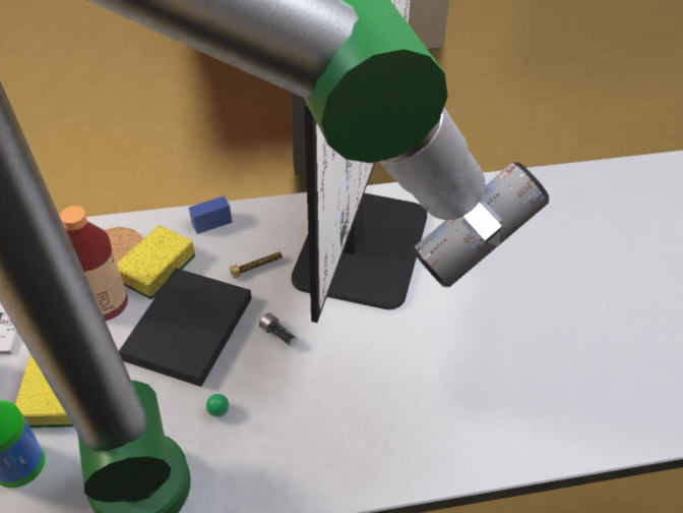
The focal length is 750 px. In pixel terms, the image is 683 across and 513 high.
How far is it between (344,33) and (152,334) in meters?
0.644

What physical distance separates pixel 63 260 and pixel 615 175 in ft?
3.197

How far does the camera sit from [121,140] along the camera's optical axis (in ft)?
8.707

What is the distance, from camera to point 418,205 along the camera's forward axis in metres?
1.192

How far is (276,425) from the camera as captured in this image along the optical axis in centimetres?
93.7

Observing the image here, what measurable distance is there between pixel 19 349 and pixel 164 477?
1.143 feet

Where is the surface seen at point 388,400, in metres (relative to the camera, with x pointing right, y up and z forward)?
(0.061, -0.185, 0.963)

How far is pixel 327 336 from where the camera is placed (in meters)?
1.030

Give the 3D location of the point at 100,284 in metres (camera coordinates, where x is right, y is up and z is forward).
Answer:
(-0.318, -0.037, 0.991)

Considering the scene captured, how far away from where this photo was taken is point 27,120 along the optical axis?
8.940ft

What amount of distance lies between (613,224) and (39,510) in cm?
90.5

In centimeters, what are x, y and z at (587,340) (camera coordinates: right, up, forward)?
(33.9, -11.5, 103.0)

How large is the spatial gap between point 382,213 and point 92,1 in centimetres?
79.3

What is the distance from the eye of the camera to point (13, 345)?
3.314 ft

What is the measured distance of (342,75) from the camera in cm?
45.2

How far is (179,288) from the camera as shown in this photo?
105.7 centimetres

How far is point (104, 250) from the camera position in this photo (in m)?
0.966

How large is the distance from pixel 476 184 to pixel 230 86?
238.7 centimetres
